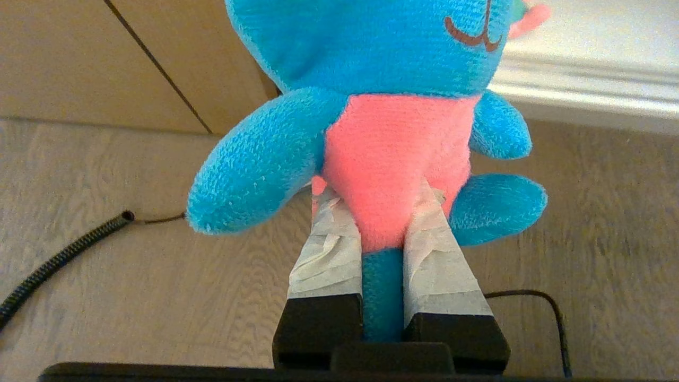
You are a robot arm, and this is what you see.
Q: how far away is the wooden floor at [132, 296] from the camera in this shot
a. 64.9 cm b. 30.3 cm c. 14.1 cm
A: a. 64.9 cm
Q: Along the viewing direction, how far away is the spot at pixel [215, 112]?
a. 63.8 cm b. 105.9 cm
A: a. 63.8 cm
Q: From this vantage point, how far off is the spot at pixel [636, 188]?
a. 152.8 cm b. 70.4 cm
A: b. 70.4 cm
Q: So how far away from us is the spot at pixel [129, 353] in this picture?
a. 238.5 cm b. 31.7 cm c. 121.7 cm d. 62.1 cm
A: d. 62.1 cm
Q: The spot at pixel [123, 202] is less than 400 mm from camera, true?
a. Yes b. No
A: b. No
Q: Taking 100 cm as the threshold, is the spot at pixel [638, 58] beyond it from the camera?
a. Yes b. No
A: b. No
